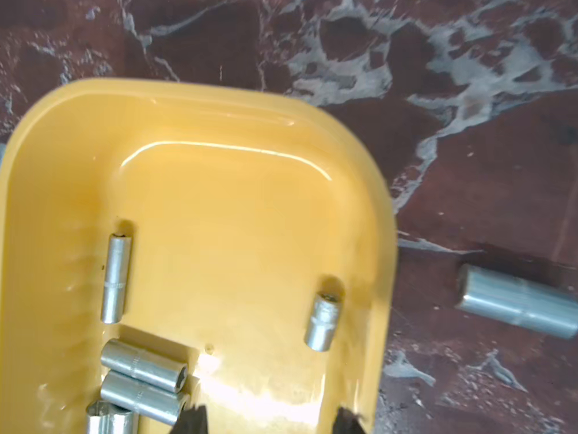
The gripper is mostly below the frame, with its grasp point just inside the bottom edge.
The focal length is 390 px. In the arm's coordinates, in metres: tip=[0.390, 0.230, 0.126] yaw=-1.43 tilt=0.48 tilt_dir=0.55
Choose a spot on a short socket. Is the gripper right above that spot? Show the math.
Short socket: at (325, 308)
Where the gripper would land: (308, 308)
Gap right in the image ≈ 0.009 m
Gap up in the image ≈ 0.003 m
Image right, in the arm's axes = (cos(yaw), sin(yaw)) = (cos(-1.43), sin(-1.43)) = (0.140, -0.990)
Image up, in the arm's axes = (-sin(yaw), cos(yaw)) = (0.990, 0.140)
Move = gap right · image right + gap up · image up = 0.009 · (0.140, -0.990) + 0.003 · (0.990, 0.140) = (0.004, -0.008) m
New position = tip + move = (0.390, 0.230) + (0.004, -0.008) = (0.394, 0.222) m
Length of the move = √(0.004² + (-0.008)²) = 0.009 m
Lined up (within 0.02 m)? 0.009 < 0.02, so yes
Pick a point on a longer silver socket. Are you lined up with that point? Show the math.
Longer silver socket: at (513, 301)
Where the gripper would land: (308, 308)
Gap right in the image ≈ 0.090 m
Gap up in the image ≈ 0.011 m
Image right, in the arm's axes = (cos(yaw), sin(yaw)) = (cos(-1.43), sin(-1.43)) = (0.140, -0.990)
Image up, in the arm's axes = (-sin(yaw), cos(yaw)) = (0.990, 0.140)
Move = gap right · image right + gap up · image up = 0.090 · (0.140, -0.990) + 0.011 · (0.990, 0.140) = (0.023, -0.088) m
New position = tip + move = (0.390, 0.230) + (0.023, -0.088) = (0.413, 0.142) m
Length of the move = √(0.023² + (-0.088)²) = 0.091 m
Lined up (within 0.02 m)? 0.091 ≥ 0.02, so no
